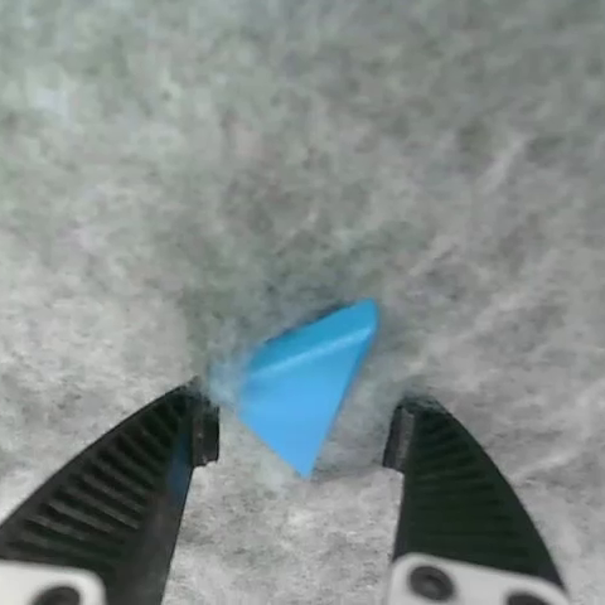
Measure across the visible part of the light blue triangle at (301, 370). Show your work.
Real size ~ 1.9 cm
Opposite edges: (256, 349), (348, 393)
Size in pixels = sqrt((348 - 256)**2 + (393 - 349)**2) = 102 px
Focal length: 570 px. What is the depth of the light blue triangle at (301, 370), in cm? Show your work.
Distance from the camera = focal length * real size / size in pixels = 570 * 1.9 / 102 = 10.6 cm
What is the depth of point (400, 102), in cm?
7.6
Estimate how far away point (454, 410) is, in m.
0.11
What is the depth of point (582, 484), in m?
0.12
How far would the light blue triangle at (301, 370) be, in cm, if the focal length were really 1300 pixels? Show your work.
Distance from the camera = focal length * real size / size in pixels = 1300 * 1.9 / 102 = 24.2 cm
